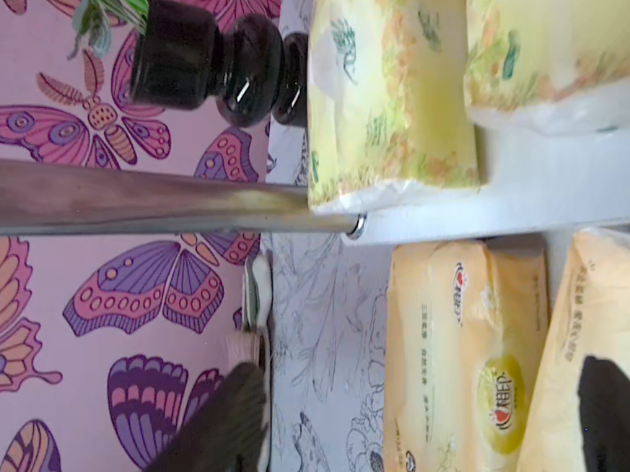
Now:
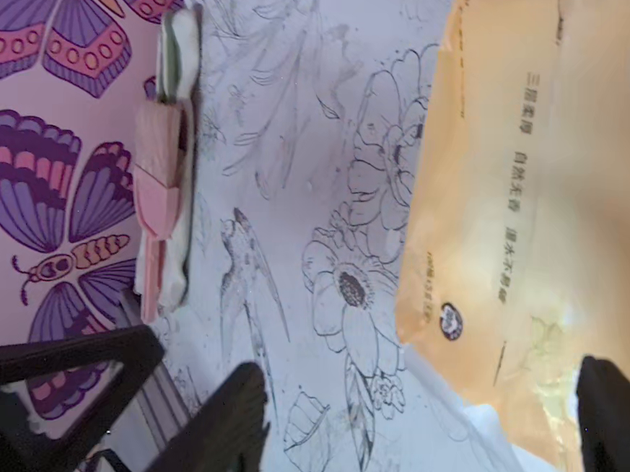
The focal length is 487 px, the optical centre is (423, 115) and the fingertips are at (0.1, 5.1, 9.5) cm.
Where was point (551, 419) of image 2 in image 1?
out of view
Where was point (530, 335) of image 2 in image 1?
[438, 459]
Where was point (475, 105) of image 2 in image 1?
[404, 323]
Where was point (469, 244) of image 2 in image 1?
[411, 409]
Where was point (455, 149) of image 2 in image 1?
[399, 351]
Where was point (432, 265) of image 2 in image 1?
[398, 428]
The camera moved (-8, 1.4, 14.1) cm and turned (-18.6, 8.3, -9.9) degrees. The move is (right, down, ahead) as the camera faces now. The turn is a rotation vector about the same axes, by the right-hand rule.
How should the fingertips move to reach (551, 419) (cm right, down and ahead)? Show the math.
Same point in image 1: out of view, so can't triangulate
Depth by eye ≈ 12.7 cm
Right of the camera ≈ 3.4 cm
Down from the camera ≈ 7.4 cm
Offset = (right, down, depth) − fingertips = (3.4, 7.4, 12.7) − (0.1, 5.1, 9.5) = (3.3, 2.3, 3.2) cm
Between the fingers? no
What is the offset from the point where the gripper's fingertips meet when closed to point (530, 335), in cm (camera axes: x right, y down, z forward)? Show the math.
Same point in image 1: (438, 459)
Lens distortion: small
Corrected for the turn = (438, 459) rotated by (18.6, -8.3, 9.9) degrees = (331, 256)
Disparity in x = 331 − 530 = -199 px
Pixels from centre = 331 − 423 = -92 px
Depth = (focal length × move right − pixels from centre × move ahead) / disparity = (487 × (-8) − (-92) × 14.1) / (-199) = (-3896 − (-1297.2)) / (-199) = -2598.8 / (-199) = 13.1 cm
Right of the camera ≈ 2.9 cm
Down from the camera ≈ 5.5 cm
Offset = (right, down, depth) − fingertips = (2.9, 5.5, 13.1) − (0.1, 5.1, 9.5) = (2.8, 0.4, 3.6) cm
Between the fingers? no
